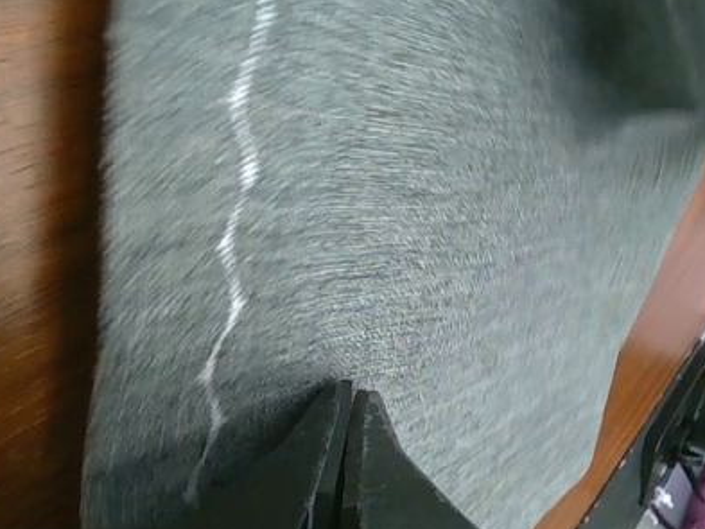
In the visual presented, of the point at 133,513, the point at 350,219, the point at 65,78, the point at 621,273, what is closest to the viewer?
the point at 65,78

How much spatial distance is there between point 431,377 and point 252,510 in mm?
99

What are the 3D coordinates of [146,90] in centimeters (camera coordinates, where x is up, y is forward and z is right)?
(2.3, 9.5, -2.7)

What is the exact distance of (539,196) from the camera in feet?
0.635

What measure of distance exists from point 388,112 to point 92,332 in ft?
0.222

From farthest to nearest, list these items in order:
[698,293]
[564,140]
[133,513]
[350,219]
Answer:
[698,293]
[564,140]
[350,219]
[133,513]

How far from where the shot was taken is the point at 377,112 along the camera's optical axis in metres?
0.132

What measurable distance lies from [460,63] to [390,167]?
2.9 cm

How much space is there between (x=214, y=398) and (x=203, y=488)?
0.017 m

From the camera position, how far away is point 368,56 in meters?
0.126

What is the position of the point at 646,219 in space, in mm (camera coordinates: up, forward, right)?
(17, 260, 112)

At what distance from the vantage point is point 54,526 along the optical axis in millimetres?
105

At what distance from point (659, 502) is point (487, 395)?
487 millimetres

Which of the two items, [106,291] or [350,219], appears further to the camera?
[350,219]

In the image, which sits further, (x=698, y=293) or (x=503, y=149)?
(x=698, y=293)

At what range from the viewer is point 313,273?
0.429 feet

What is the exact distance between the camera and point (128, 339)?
10.3 cm

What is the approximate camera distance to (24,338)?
93 millimetres

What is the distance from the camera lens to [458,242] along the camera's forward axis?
168mm

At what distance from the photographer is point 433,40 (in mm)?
139

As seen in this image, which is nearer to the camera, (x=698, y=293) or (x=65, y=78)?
(x=65, y=78)

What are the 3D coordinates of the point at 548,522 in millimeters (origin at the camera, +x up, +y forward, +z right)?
(-128, 337, 97)

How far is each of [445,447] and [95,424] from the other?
112 mm
